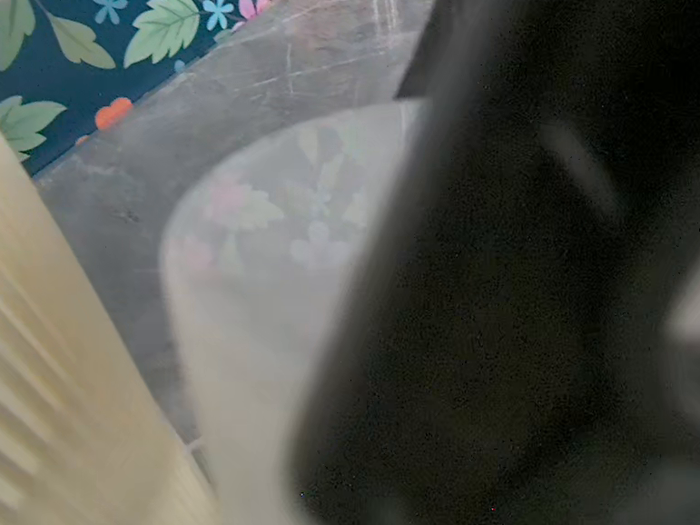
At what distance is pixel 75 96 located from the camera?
0.528m

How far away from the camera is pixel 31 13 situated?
47.9cm

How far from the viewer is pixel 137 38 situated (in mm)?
543

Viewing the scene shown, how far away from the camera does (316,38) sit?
0.573 meters

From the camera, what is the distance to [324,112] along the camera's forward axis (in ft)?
1.675

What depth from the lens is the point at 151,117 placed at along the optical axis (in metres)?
0.526

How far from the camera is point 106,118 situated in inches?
21.55

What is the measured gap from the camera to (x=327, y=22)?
0.584 m
